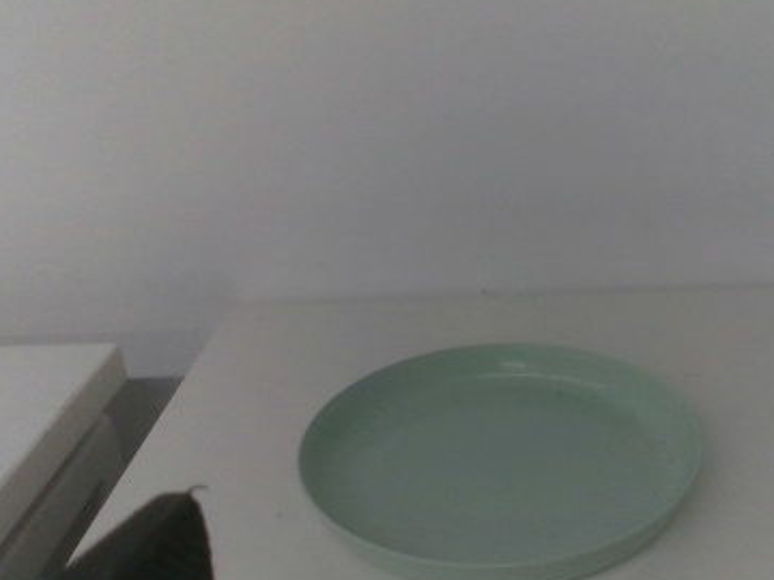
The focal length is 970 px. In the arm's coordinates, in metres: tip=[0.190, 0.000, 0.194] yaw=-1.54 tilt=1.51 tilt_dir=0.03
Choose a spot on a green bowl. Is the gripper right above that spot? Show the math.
Green bowl: at (499, 462)
Going straight down, the gripper lands: below the image
Gap right in the image ≈ 0.000 m
Gap up in the image ≈ 0.288 m
Image right, in the arm's axes = (cos(yaw), sin(yaw)) = (cos(-1.54), sin(-1.54)) = (0.031, -1.000)
Image up, in the arm's axes = (-sin(yaw), cos(yaw)) = (1.000, 0.031)
Move = gap right × image right + gap up × image up = 0.000 × (0.031, -1.000) + 0.288 × (1.000, 0.031) = (0.288, 0.009) m
New position = tip + move = (0.190, 0.000) + (0.288, 0.009) = (0.478, 0.009) m
Length of the move = √(0.288² + 0.009²) = 0.288 m
Lined up (within 0.02 m)? 0.288 ≥ 0.02, so no
